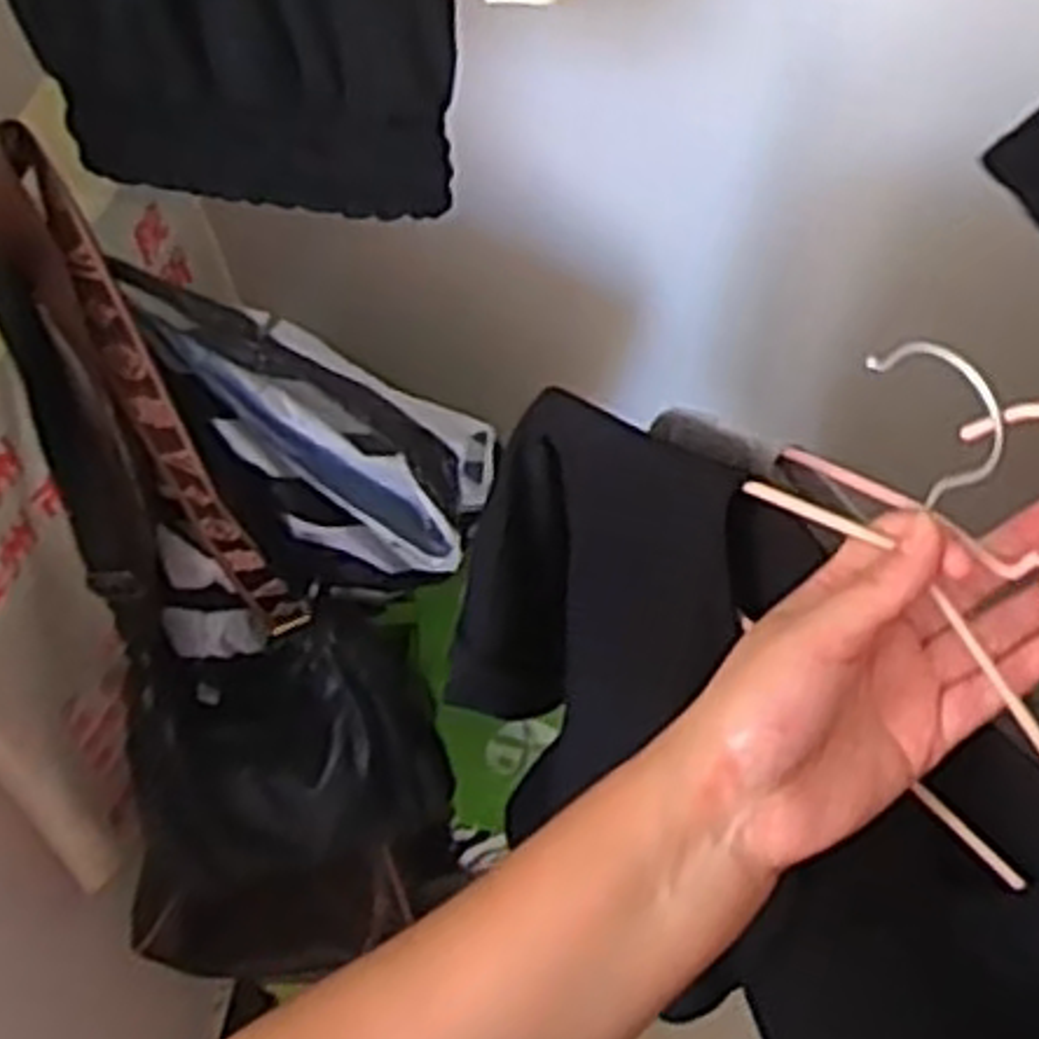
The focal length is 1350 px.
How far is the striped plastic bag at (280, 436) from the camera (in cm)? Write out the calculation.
Edges: (197, 291), (197, 662)
Actual size ≈ 24.2 cm
Size in the image = 662 - 291 = 371 px
Depth = focal length · actual size / size in the image = 1350 · 24.2 / 371 = 88.1 cm
